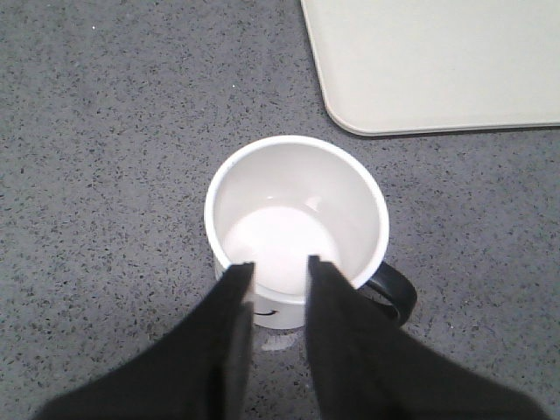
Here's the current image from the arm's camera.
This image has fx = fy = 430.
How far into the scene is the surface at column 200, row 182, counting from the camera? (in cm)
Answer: The camera is 31.4 centimeters from the surface at column 200, row 182.
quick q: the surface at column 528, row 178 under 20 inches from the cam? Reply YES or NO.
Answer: YES.
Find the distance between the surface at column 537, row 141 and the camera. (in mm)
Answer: 369 millimeters from the camera.
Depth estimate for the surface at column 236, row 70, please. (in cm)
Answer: 36.8 centimeters from the camera.
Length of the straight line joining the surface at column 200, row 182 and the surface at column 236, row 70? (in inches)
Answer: I get 4.4 inches.
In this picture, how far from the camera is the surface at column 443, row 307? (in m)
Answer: Close to 0.291 meters.
